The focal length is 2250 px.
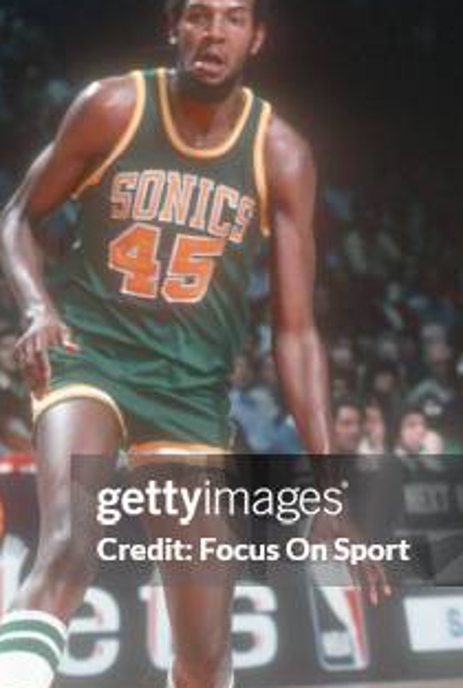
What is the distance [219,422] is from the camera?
612 centimetres

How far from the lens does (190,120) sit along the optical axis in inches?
238

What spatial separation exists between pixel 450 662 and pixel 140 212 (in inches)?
346

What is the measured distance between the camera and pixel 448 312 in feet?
65.3

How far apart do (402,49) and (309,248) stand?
1645 cm

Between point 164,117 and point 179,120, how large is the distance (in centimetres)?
4

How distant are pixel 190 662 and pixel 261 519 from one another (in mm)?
663

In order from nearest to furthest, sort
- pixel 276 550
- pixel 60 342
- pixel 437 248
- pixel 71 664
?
1. pixel 60 342
2. pixel 276 550
3. pixel 71 664
4. pixel 437 248

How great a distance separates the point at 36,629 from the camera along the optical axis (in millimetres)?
5443

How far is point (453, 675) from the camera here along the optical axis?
46.8 ft

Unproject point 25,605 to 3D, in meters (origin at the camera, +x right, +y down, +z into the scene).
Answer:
(-0.50, 0.64, 5.48)

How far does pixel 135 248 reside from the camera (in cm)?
603

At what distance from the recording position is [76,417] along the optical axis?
227 inches

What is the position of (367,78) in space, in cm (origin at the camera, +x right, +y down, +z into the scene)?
(134, -263, 2223)

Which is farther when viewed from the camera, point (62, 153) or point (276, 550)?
point (276, 550)

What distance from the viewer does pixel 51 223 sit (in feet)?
57.2

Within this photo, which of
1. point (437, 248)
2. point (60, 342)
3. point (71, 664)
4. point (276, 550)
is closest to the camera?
point (60, 342)

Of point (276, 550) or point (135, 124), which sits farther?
point (276, 550)

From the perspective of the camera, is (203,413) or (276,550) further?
(276,550)

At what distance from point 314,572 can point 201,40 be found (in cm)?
771

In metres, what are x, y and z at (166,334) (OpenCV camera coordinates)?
(-0.17, -0.03, 6.03)

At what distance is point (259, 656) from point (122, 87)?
7.78m

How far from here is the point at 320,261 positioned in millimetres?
19643
